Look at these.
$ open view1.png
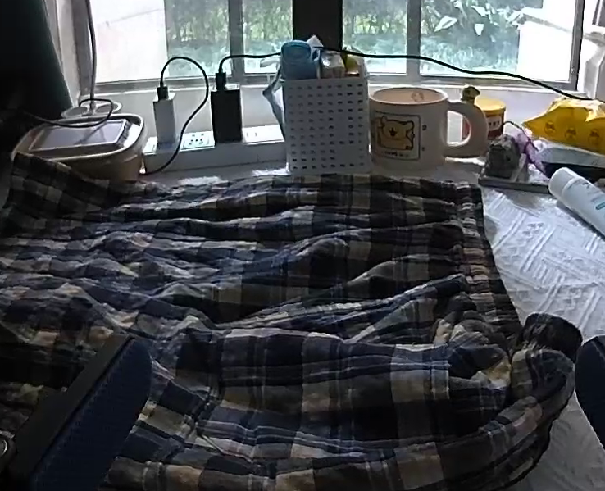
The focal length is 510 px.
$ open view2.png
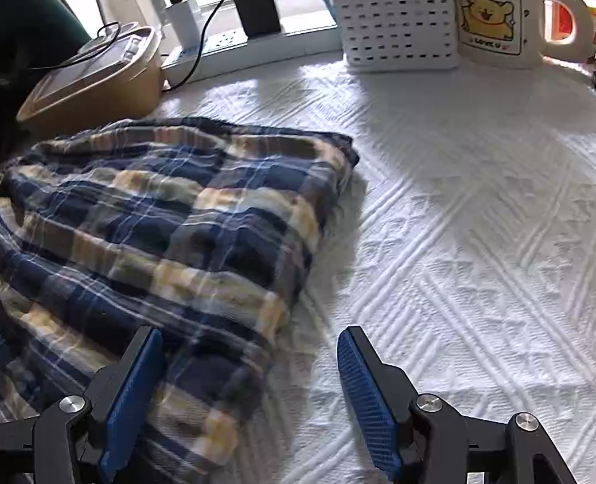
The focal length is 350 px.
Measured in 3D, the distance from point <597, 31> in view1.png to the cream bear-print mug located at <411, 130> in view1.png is 70.2in.
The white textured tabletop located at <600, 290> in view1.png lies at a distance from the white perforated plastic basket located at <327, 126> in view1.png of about 12.9in.
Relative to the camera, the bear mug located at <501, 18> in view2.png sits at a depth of 7.8in.
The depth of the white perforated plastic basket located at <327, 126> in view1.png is 21.1in.
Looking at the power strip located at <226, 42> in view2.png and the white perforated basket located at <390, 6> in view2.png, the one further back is the power strip.
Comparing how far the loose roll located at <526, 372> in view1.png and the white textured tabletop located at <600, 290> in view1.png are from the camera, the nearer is the loose roll.
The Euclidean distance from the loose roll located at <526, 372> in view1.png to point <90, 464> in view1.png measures 7.7in.
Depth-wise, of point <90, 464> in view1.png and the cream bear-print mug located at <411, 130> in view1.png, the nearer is point <90, 464> in view1.png.
